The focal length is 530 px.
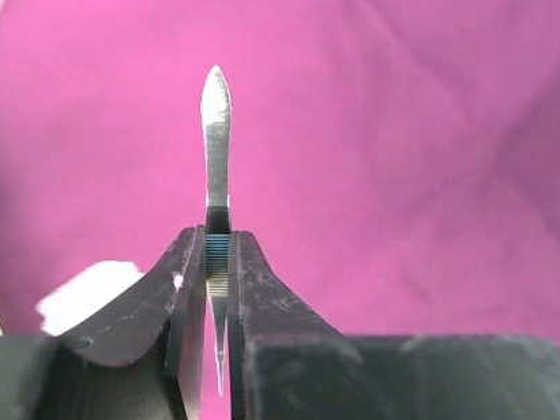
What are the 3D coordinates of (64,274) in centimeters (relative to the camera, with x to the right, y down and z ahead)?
(-11.6, 3.5, 28.1)

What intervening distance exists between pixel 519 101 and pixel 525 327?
131mm

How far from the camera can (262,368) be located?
4.0 centimetres

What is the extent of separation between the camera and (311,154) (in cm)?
28.2

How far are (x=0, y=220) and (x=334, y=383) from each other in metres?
0.28

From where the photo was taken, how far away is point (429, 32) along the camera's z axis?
0.27m

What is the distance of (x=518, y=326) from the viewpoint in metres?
0.32

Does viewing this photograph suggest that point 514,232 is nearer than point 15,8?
No

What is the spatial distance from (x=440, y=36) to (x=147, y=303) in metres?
0.24

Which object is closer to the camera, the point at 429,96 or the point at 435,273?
the point at 429,96

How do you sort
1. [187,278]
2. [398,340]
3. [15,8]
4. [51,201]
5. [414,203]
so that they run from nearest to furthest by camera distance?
[398,340], [187,278], [15,8], [51,201], [414,203]

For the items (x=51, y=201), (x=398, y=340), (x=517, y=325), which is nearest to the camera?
(x=398, y=340)

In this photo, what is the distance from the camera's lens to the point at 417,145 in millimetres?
288

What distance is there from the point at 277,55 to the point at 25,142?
136 millimetres

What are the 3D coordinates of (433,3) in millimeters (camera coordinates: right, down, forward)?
(78, -105, 271)

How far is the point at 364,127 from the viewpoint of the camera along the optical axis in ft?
0.93

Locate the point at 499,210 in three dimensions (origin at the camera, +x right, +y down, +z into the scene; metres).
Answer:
(0.120, 0.000, 0.303)

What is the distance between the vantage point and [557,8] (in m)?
0.28

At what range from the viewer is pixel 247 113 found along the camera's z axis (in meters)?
0.27

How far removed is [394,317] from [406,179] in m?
0.08

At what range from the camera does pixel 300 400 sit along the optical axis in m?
0.03

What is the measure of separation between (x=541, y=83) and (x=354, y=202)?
0.12m
